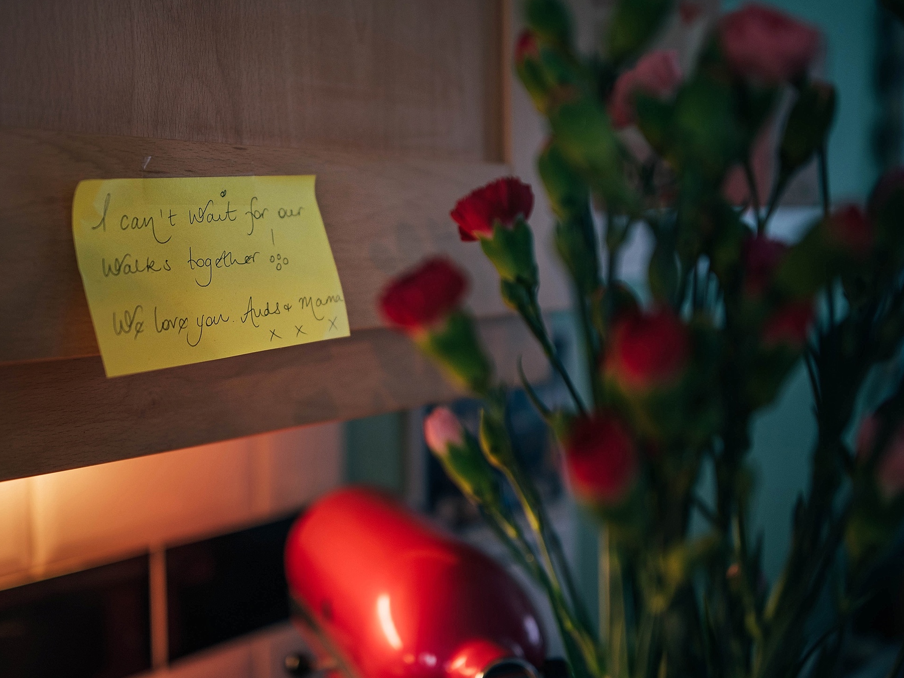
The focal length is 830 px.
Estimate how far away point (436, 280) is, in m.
0.296
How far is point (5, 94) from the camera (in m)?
0.388
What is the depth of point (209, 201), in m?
0.445
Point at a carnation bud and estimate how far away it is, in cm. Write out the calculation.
Pixel: (438, 320)
Edge pixels: (407, 273), (485, 391)
Size in pixels = √((485 − 407)² + (391 − 273)²) = 141 px
True size ≈ 5.1 cm
Distance = focal length × true size ÷ size in pixels = 830 × 5.1 ÷ 141 = 30.0 cm
